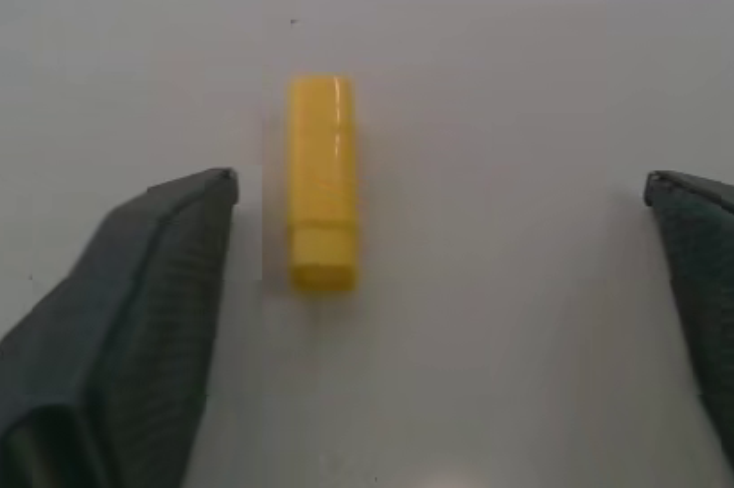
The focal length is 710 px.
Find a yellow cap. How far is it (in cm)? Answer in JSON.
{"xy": [322, 180], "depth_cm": 9.2}
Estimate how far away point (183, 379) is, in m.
0.08
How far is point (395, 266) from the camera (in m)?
0.10
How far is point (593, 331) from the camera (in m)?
0.10
